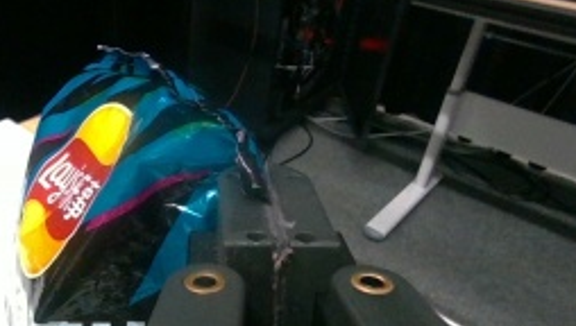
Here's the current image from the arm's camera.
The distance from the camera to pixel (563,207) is 6 ft.
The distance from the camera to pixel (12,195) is 2 ft.
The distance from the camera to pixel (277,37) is 5 ft.
